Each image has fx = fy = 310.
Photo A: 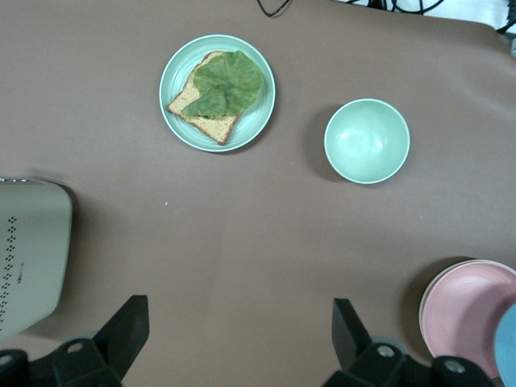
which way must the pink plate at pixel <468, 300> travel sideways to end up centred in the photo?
left
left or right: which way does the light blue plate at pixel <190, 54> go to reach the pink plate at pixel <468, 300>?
right
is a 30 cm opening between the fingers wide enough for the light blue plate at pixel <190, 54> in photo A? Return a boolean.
true
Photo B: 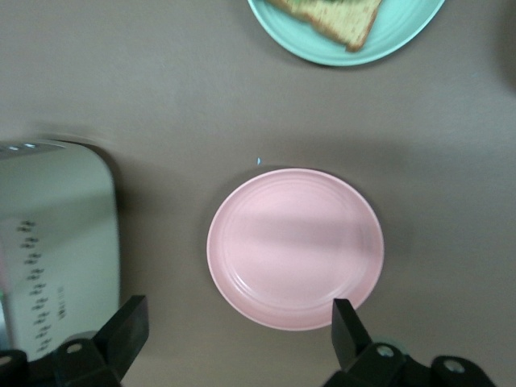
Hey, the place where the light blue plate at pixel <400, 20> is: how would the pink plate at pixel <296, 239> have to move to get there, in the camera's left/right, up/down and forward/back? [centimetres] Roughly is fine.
right 9; up 22; back 7
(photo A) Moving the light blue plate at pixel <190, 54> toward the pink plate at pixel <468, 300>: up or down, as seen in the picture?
down
